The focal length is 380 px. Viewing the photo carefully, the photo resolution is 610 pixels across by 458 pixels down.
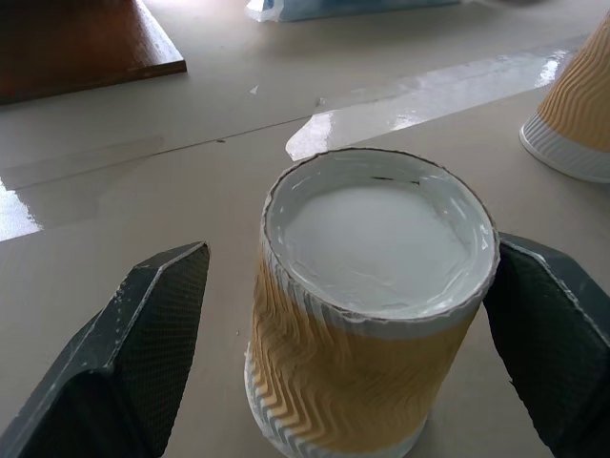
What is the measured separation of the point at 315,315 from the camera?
7.3 centimetres

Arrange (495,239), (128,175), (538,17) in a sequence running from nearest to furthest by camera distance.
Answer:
(495,239)
(128,175)
(538,17)

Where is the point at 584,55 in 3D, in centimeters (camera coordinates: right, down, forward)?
(16.1, -10.0, 21.2)

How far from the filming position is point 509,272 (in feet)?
0.265

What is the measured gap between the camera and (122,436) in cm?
6.1

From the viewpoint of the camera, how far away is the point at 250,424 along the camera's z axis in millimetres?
114

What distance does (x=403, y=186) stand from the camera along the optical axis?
9.9cm

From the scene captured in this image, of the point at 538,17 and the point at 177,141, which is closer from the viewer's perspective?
the point at 177,141

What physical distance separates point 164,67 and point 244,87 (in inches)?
2.51

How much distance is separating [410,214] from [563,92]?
0.670ft

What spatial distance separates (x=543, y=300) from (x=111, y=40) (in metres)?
0.353

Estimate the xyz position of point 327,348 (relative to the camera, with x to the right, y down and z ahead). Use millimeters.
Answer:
(5, 24, 76)

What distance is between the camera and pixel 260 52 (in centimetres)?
32.9

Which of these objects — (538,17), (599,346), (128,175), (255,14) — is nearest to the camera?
(599,346)

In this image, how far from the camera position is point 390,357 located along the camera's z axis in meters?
0.074

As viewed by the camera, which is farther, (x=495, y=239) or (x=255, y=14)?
(x=255, y=14)

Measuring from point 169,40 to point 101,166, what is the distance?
158 mm

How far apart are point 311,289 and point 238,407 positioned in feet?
0.212

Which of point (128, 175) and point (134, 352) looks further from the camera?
point (128, 175)

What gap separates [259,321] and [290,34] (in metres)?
0.335

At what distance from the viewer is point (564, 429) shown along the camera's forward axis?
0.064 m

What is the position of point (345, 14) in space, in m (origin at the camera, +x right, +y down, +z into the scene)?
(0.043, -0.224, 0.389)

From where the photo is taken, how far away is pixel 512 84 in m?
0.311
